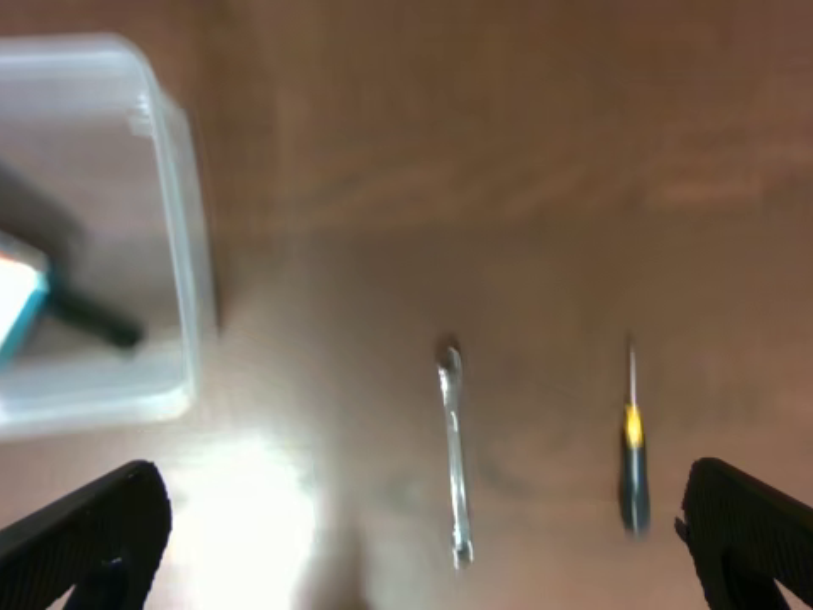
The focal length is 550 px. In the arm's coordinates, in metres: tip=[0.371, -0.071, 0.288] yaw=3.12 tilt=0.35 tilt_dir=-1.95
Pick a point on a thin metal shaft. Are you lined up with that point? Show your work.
Thin metal shaft: at (451, 356)
Spot straight below the gripper: (363, 307)
Gap right in the image ≈ 0.064 m
Gap up in the image ≈ -0.037 m
Image right, in the arm's axes = (cos(yaw), sin(yaw)) = (cos(3.12), sin(3.12)) = (-1.000, 0.022)
Image up, in the arm's axes = (-sin(yaw), cos(yaw)) = (-0.022, -1.000)
Move = gap right × image right + gap up × image up = 0.064 × (-1.000, 0.022) + (-0.037) × (-0.022, -1.000) = (-0.063, 0.038) m
Target = tip + move = (0.371, -0.071) + (-0.063, 0.038) = (0.308, -0.033) m
Distance to move = √((-0.063)² + 0.038²) = 0.074 m
Lined up (within 0.02 m)? 0.074 ≥ 0.02, so no
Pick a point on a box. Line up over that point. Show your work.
Box: at (34, 133)
Spot straight below the gripper: (363, 307)
Gap right in the image ≈ -0.212 m
Gap up in the image ≈ 0.116 m
Image right, in the arm's axes = (cos(yaw), sin(yaw)) = (cos(3.12), sin(3.12)) = (-1.000, 0.022)
Image up, in the arm's axes = (-sin(yaw), cos(yaw)) = (-0.022, -1.000)
Move = gap right × image right + gap up × image up = -0.212 × (-1.000, 0.022) + 0.116 × (-0.022, -1.000) = (0.209, -0.121) m
Target = tip + move = (0.371, -0.071) + (0.209, -0.121) = (0.580, -0.192) m
Distance to move = √(0.209² + (-0.121)²) = 0.241 m
Already lined up (within 0.02 m)? 0.241 ≥ 0.02, so no
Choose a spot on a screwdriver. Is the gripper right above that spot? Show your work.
Screwdriver: at (632, 438)
Spot straight below the gripper: (363, 307)
Gap right in the image ≈ 0.203 m
Gap up in the image ≈ -0.100 m
Image right, in the arm's axes = (cos(yaw), sin(yaw)) = (cos(3.12), sin(3.12)) = (-1.000, 0.022)
Image up, in the arm's axes = (-sin(yaw), cos(yaw)) = (-0.022, -1.000)
Move = gap right × image right + gap up × image up = 0.203 × (-1.000, 0.022) + (-0.100) × (-0.022, -1.000) = (-0.201, 0.104) m
Target = tip + move = (0.371, -0.071) + (-0.201, 0.104) = (0.170, 0.033) m
Distance to move = √((-0.201)² + 0.104²) = 0.226 m
Lined up (within 0.02 m)? 0.226 ≥ 0.02, so no
